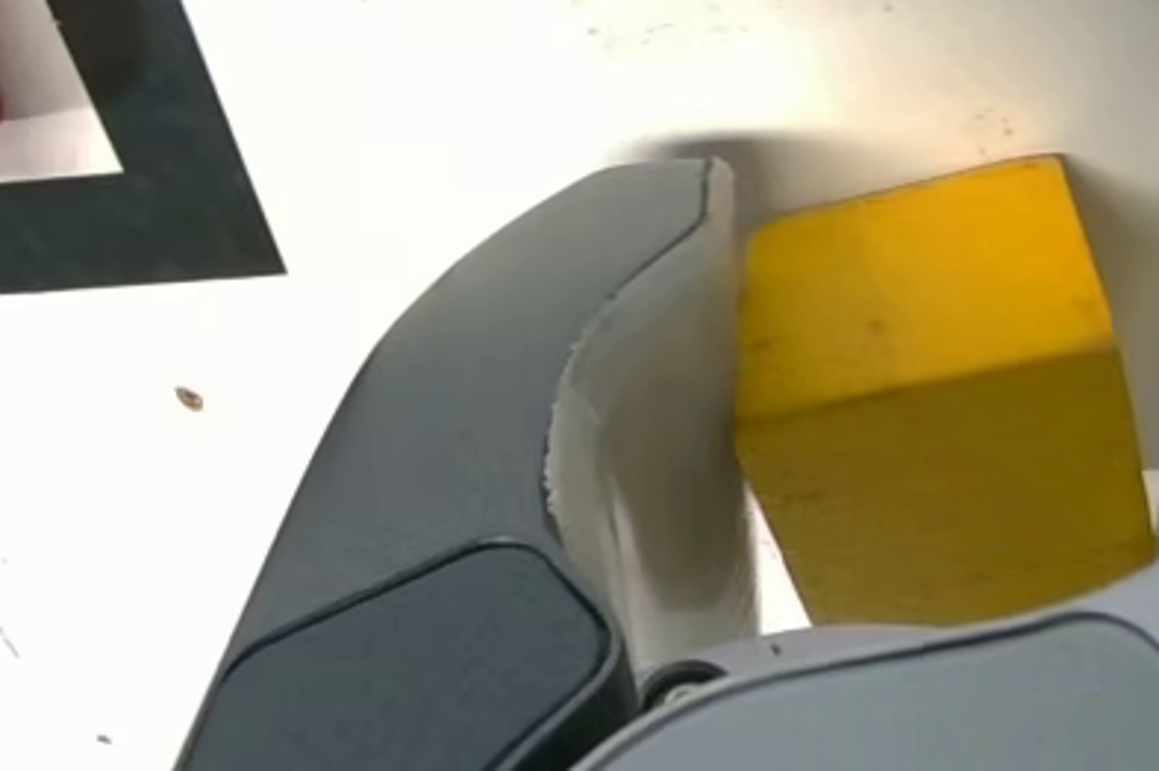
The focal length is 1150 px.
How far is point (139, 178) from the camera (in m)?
0.152
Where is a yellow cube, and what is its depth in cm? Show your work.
Pixel: (933, 422)
Edge pixels: (738, 453), (1119, 362)
Size in the image = √((1119 - 738)² + (453 - 362)²) = 392 px
True size ≈ 3.8 cm
Depth = focal length × true size / size in the image = 1150 × 3.8 / 392 = 11.1 cm
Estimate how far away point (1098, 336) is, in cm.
11.0
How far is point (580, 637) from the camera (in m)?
0.068
